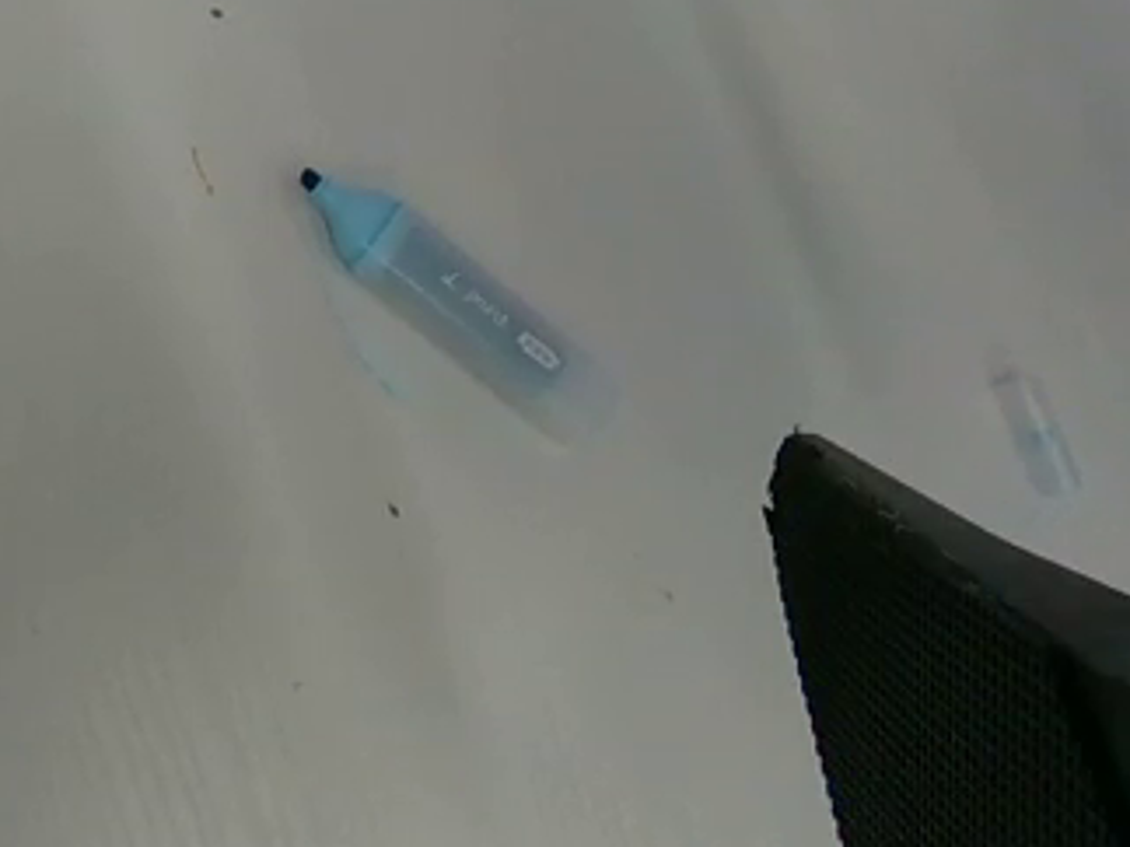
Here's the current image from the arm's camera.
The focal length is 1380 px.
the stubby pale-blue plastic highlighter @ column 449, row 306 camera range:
36.5 cm
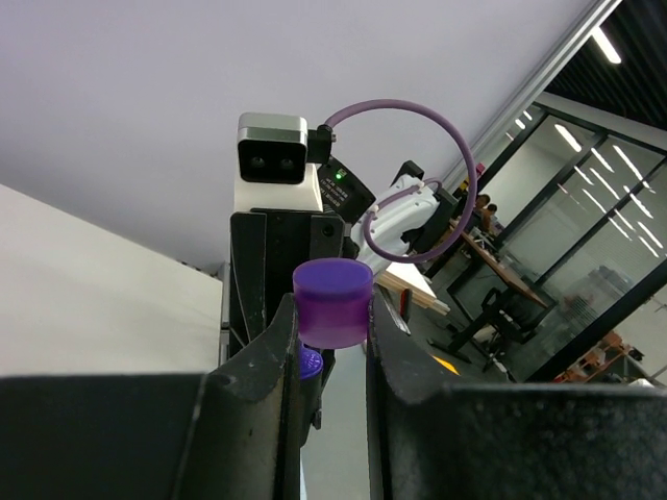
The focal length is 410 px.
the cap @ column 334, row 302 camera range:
12.5 cm
